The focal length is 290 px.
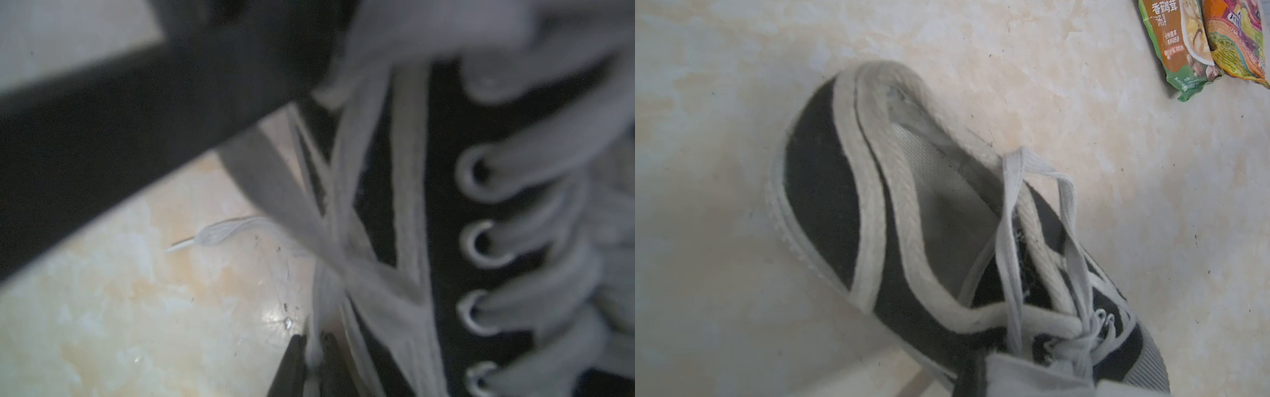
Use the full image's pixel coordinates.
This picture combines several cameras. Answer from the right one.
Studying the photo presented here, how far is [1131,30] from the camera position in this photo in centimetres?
26.0

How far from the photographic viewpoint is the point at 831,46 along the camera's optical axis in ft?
0.494

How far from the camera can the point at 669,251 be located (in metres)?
0.118

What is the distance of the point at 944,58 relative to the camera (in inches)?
6.88

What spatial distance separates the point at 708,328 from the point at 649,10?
11.8 cm

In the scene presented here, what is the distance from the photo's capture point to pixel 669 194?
12.0 cm

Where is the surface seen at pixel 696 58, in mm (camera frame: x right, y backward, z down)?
(-104, -129, -54)

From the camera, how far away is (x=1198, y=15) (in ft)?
0.953

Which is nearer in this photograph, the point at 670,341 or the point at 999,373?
the point at 999,373

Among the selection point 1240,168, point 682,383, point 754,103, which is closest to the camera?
point 682,383

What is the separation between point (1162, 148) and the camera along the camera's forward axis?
0.255 meters

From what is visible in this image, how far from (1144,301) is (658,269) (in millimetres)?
281

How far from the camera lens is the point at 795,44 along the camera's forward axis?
0.472ft

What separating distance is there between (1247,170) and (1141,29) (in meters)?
0.222

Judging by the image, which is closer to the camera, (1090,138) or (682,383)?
(682,383)

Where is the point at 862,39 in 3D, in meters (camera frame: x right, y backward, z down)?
(-0.046, -0.157, -0.079)

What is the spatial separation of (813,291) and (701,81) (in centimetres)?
9.3
